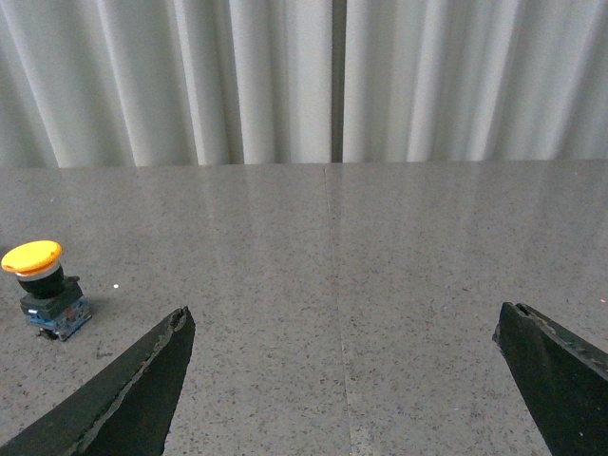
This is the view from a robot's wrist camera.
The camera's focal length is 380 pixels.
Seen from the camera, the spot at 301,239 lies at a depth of 445 millimetres.
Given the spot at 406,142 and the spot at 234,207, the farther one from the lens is the spot at 406,142.
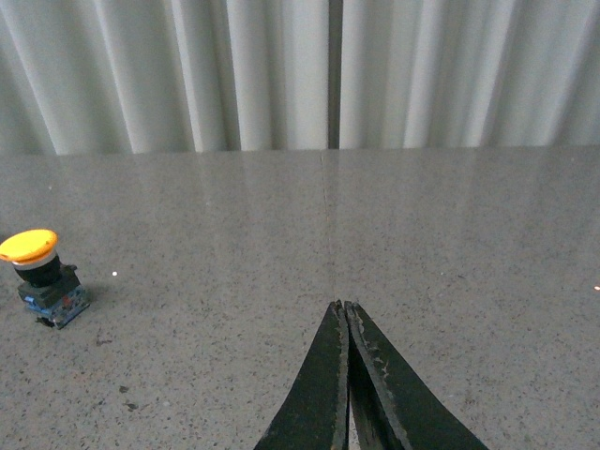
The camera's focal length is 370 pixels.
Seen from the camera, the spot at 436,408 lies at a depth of 63 millimetres.
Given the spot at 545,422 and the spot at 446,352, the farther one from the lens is the spot at 446,352.
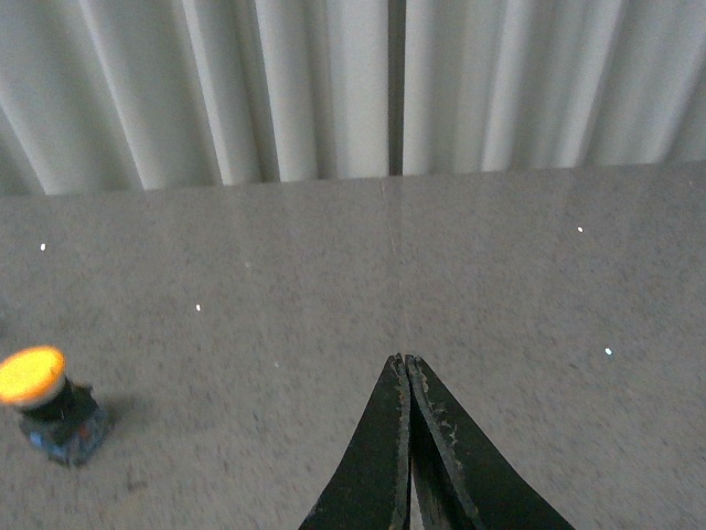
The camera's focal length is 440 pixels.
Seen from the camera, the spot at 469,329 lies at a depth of 383 millimetres.
